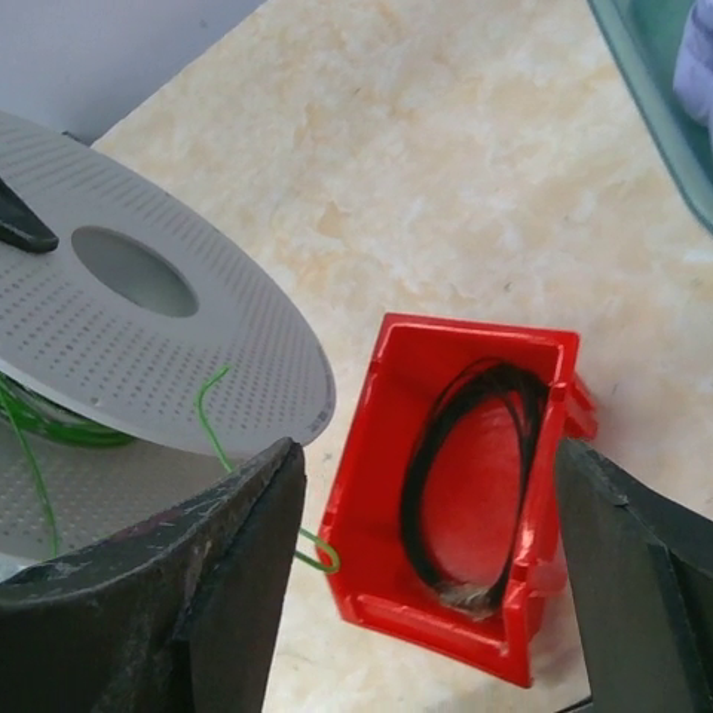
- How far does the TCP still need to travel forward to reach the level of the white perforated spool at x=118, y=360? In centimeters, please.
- 5 cm.
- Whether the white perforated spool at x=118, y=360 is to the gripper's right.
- no
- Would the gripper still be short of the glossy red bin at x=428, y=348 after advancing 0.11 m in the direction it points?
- yes
